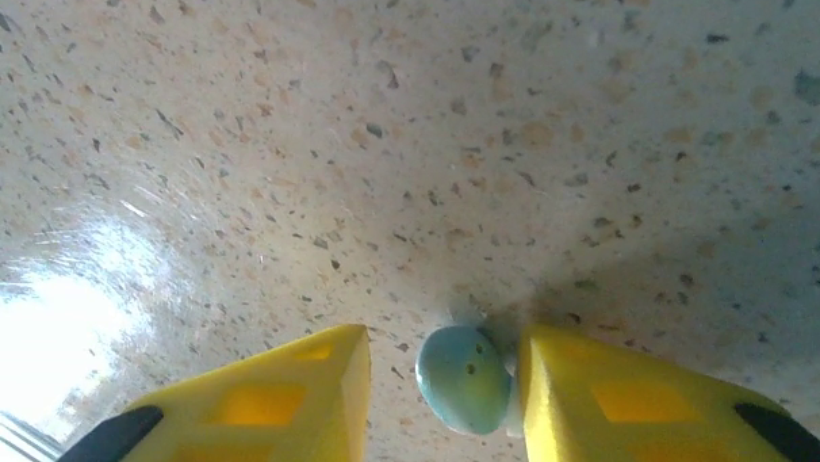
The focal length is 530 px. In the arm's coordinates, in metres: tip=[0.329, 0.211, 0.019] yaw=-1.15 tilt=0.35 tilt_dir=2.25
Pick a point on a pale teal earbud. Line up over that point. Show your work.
Pale teal earbud: at (464, 381)
Going straight down, the gripper lands at: (444, 346)
Error right in the image ≈ 0.005 m
Error up in the image ≈ -0.004 m
Image right, in the arm's axes = (cos(yaw), sin(yaw)) = (cos(-1.15), sin(-1.15)) = (0.408, -0.913)
Image up, in the arm's axes = (-sin(yaw), cos(yaw)) = (0.913, 0.408)
Move = error right * image right + error up * image up = 0.005 * (0.408, -0.913) + (-0.004) * (0.913, 0.408) = (-0.002, -0.006) m
New position = tip + move = (0.329, 0.211) + (-0.002, -0.006) = (0.327, 0.205) m
Distance to move = sqrt((-0.002)^2 + (-0.006)^2) = 0.006 m
Lined up before the move (within 0.02 m)? 0.006 < 0.02, so yes
